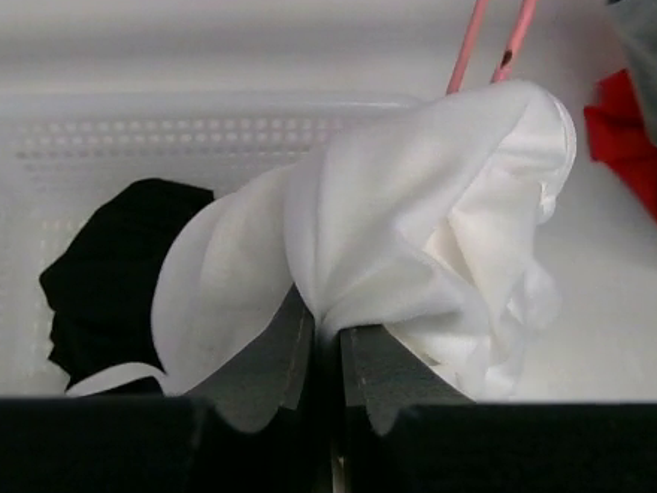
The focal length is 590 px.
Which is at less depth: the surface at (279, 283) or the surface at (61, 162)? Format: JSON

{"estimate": "surface at (279, 283)"}

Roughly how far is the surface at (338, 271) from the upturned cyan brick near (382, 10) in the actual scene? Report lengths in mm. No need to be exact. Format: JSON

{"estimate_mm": null}

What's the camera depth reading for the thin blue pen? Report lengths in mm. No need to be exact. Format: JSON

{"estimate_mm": null}

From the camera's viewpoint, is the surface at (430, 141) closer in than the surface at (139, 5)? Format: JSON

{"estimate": true}

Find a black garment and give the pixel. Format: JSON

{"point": [109, 277]}

